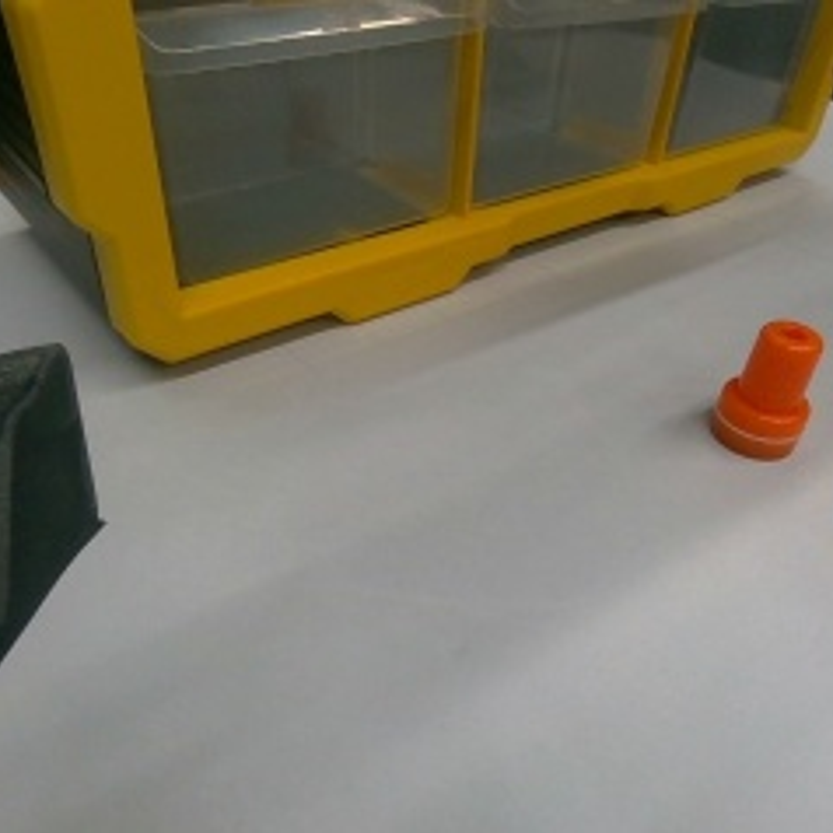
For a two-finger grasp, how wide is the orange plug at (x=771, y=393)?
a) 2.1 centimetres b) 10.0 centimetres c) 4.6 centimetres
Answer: a)
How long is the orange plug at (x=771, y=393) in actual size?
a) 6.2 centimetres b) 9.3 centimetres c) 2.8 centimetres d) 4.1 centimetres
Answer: d)
